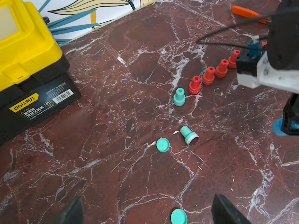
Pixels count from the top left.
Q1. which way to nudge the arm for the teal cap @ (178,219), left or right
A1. Right.

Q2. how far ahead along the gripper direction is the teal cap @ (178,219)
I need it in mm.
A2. 108 millimetres.

